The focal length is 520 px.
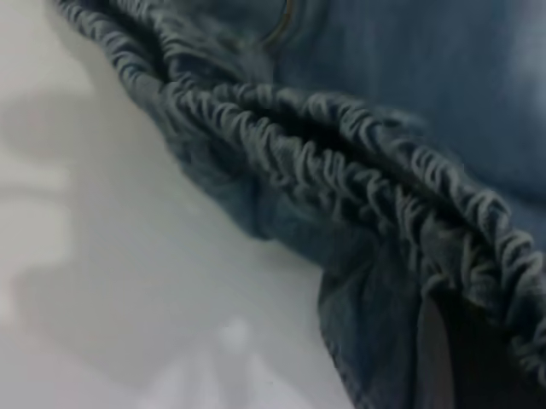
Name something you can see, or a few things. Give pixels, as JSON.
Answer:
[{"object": "gathered waistband", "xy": [341, 163]}]

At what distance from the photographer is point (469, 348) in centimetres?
10.0

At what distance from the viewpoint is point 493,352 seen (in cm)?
10.0

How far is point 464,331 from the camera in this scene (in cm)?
10.6

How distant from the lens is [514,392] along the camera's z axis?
0.087 meters
